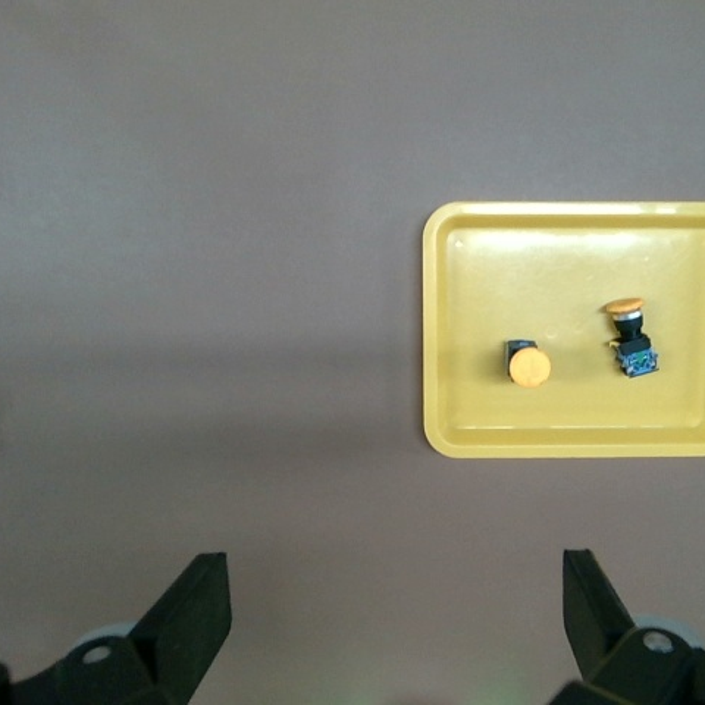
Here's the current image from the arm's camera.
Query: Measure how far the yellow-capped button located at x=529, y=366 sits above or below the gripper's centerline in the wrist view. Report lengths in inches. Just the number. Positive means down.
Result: -0.2
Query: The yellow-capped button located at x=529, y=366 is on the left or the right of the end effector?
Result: right
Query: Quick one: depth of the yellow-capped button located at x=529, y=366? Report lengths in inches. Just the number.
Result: 21.1
